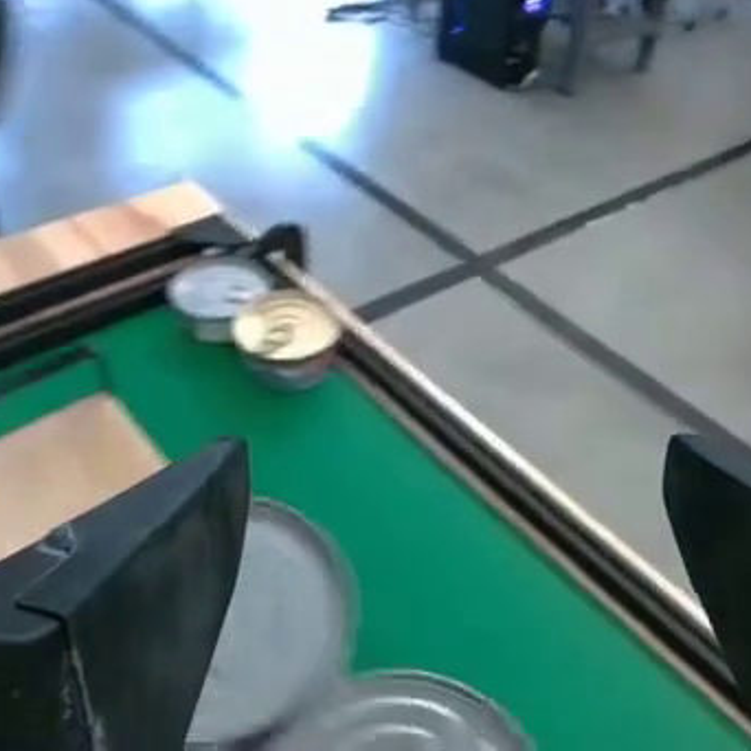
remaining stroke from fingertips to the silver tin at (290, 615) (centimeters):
9.7
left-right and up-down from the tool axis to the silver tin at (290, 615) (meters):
left by 0.050 / down by 0.109
